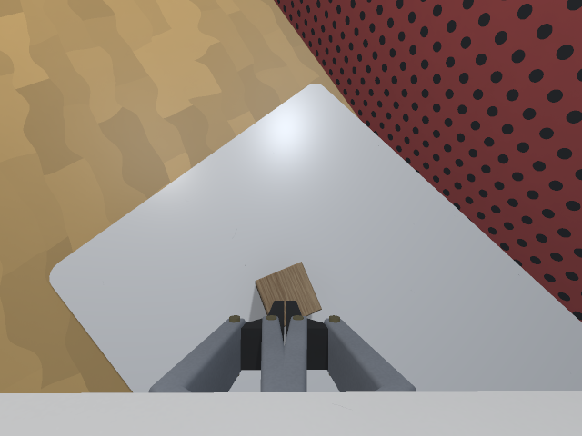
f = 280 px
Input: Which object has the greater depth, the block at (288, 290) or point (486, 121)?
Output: point (486, 121)
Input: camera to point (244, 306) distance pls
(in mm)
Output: 250
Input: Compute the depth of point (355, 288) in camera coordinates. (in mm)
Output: 267
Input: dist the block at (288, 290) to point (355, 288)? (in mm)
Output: 81
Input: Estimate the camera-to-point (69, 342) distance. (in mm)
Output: 228
